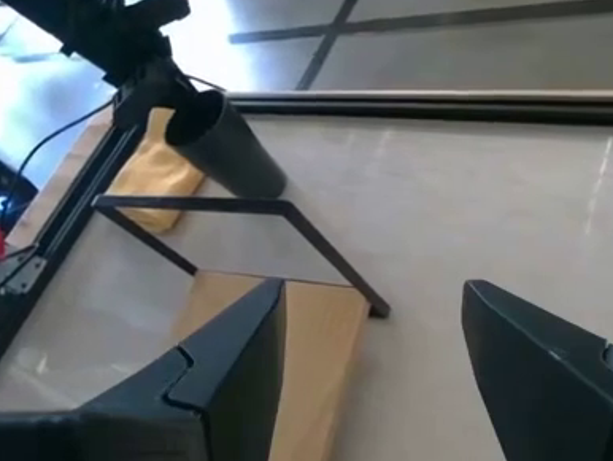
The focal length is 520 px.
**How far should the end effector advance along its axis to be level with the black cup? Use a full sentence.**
Counting only the direction the gripper points, the black cup is ahead of the jaw tips by 398 mm.

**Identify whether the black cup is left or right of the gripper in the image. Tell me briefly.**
The black cup is positioned to the gripper's left.

